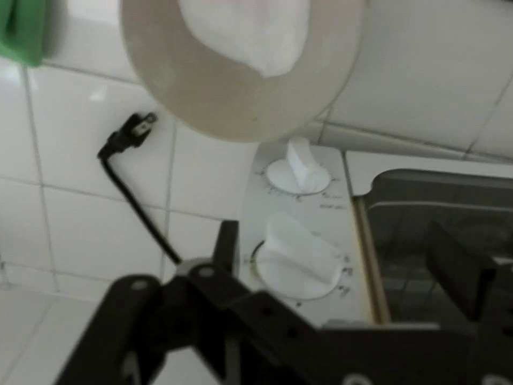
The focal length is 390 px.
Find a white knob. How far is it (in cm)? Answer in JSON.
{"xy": [295, 172], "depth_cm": 23.9}
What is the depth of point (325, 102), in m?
0.223
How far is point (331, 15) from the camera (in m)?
0.217
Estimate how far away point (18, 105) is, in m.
0.301
